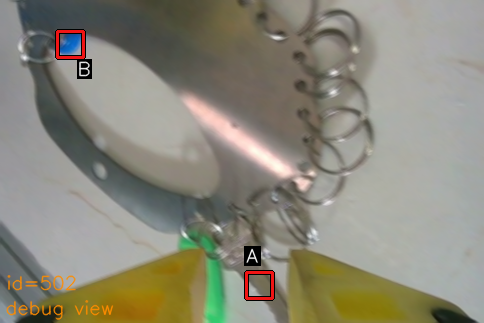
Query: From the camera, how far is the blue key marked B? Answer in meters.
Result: About 0.184 m
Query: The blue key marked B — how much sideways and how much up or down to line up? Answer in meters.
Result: Left: 0.085 m / up: 0.026 m
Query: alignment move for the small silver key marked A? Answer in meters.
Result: Right: 0.005 m / down: 0.056 m
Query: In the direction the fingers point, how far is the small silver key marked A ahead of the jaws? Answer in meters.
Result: About 0.043 m
